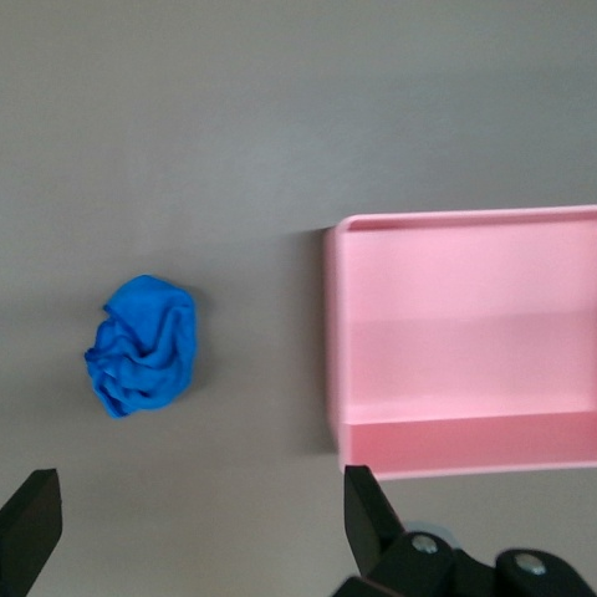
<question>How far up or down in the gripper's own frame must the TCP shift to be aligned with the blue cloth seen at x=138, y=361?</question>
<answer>down: 3.5 cm</answer>
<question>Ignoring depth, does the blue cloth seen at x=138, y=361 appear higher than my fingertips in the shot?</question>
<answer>yes</answer>
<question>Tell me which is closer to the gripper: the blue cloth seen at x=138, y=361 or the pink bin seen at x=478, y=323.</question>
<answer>blue cloth</answer>
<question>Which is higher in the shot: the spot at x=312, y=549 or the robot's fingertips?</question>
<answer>the robot's fingertips</answer>
